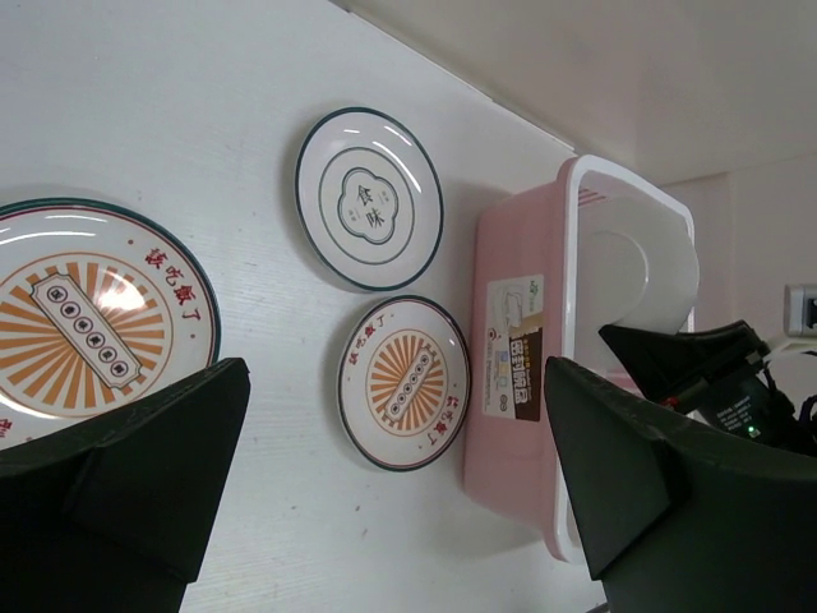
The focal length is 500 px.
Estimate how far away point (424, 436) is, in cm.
53.3
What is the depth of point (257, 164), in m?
0.428
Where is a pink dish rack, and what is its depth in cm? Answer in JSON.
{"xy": [529, 233], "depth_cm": 52.9}
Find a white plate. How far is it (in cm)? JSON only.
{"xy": [109, 312], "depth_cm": 34.8}
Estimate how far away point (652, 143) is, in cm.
75.5
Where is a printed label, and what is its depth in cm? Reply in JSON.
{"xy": [515, 322], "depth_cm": 53.1}
